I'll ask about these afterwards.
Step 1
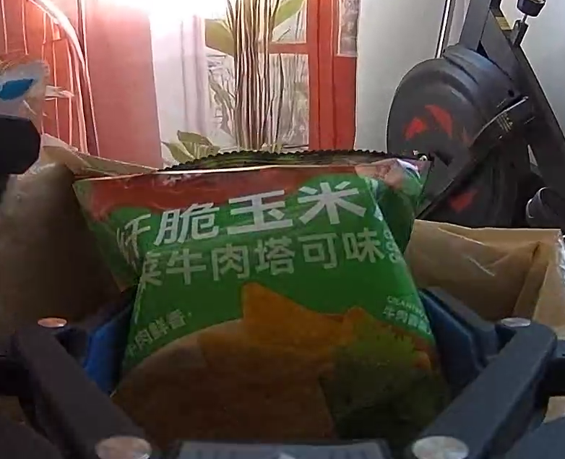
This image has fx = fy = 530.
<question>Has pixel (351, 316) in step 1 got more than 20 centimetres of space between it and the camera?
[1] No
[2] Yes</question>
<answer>1</answer>
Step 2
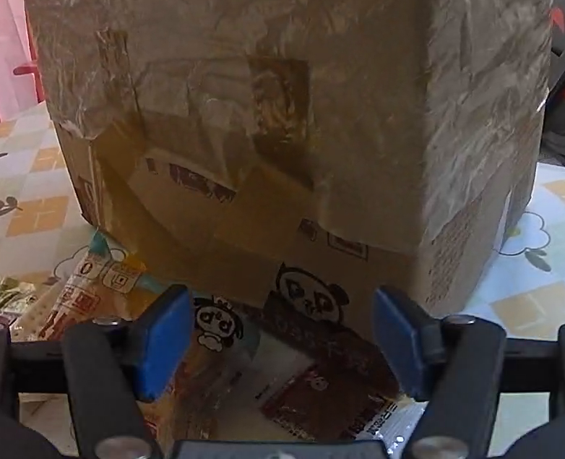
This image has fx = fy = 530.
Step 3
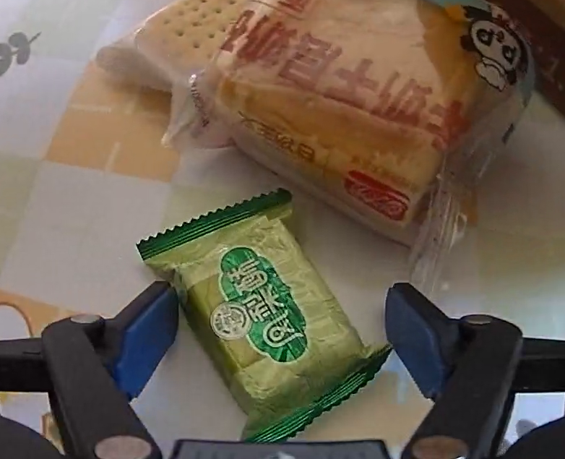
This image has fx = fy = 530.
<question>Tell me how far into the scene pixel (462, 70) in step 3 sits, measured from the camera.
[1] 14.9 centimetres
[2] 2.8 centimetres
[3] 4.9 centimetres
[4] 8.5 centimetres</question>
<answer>1</answer>
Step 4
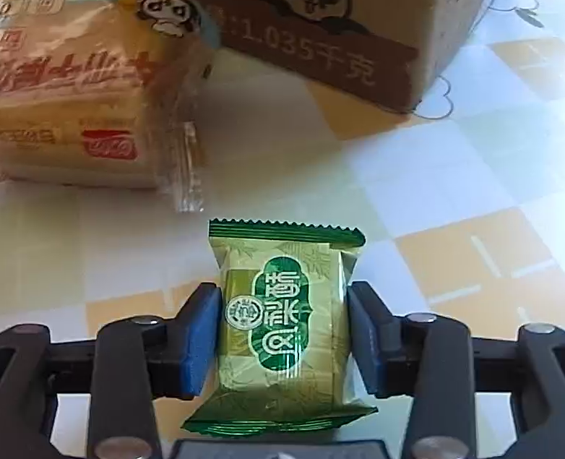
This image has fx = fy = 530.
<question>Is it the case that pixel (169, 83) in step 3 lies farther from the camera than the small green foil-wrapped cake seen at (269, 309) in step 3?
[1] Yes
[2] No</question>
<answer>1</answer>
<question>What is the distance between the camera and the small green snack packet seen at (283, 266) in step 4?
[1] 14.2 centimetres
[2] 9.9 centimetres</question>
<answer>1</answer>
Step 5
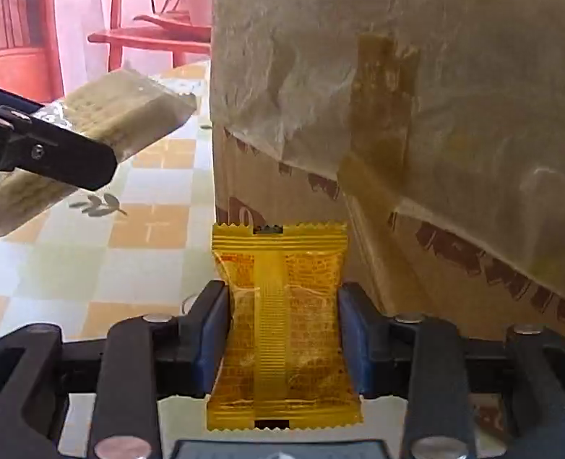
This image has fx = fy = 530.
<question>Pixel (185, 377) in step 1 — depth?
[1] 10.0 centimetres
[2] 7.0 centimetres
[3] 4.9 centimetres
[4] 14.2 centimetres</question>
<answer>1</answer>
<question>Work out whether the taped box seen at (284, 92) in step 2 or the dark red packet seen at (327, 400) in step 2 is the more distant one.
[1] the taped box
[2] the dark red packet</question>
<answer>2</answer>
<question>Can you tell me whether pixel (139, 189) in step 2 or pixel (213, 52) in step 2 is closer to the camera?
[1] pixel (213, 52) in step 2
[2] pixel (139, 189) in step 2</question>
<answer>1</answer>
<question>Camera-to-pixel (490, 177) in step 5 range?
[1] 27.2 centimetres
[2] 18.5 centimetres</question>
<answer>2</answer>
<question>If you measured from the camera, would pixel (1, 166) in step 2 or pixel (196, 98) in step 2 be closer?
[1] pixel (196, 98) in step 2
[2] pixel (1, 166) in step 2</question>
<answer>1</answer>
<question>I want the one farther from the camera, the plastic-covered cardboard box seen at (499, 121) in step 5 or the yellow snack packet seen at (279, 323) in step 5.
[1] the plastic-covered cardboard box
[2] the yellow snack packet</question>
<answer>1</answer>
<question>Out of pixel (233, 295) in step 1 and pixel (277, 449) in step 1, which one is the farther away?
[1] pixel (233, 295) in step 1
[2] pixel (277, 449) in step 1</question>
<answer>1</answer>
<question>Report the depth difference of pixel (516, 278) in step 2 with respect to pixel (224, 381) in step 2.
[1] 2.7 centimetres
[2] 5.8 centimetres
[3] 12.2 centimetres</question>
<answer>2</answer>
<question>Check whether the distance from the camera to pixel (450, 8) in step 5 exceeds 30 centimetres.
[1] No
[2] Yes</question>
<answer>1</answer>
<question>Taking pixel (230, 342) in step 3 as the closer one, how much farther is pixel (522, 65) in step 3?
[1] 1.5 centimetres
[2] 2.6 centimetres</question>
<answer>2</answer>
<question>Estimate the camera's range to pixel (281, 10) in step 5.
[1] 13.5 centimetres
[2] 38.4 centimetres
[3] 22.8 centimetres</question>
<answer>3</answer>
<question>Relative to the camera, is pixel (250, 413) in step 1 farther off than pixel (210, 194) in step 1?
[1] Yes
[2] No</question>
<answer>2</answer>
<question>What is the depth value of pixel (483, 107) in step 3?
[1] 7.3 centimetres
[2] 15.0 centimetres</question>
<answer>2</answer>
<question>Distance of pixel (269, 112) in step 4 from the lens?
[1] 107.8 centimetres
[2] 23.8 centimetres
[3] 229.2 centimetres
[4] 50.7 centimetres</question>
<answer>2</answer>
